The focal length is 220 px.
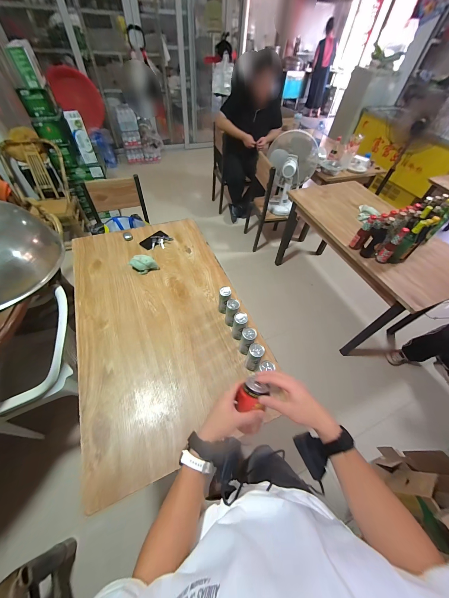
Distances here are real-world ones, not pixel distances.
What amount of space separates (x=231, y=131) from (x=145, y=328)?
205.9 cm

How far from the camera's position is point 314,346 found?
205.3cm

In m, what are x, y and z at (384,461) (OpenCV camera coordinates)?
(0.808, 0.823, 1.094)

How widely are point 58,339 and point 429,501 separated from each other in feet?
5.043

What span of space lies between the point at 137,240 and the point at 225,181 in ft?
4.962

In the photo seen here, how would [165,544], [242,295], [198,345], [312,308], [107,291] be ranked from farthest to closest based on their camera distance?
[242,295] → [312,308] → [107,291] → [198,345] → [165,544]

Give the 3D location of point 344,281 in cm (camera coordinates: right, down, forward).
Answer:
(106.2, -15.3, 190.5)

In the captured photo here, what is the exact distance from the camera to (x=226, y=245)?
2.550 metres

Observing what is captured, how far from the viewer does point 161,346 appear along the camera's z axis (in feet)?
2.806

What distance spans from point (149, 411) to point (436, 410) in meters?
1.660

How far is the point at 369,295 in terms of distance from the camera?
1.719m

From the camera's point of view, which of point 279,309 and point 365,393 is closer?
point 365,393

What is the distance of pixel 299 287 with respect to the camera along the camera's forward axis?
211.8 cm

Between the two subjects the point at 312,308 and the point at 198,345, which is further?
the point at 312,308

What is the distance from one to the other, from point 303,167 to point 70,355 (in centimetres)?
220.0

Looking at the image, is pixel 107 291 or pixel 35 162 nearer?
pixel 107 291

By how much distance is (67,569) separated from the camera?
94.1cm

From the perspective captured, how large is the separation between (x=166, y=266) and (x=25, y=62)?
5.632ft

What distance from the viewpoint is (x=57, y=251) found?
3.333 ft

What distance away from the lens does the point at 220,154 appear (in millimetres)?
2214

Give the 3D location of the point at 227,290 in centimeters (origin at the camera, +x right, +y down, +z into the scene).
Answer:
(1.3, -3.6, 87.9)

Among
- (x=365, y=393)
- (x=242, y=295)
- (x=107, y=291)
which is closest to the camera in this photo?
(x=107, y=291)

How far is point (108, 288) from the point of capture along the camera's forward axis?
1.004m
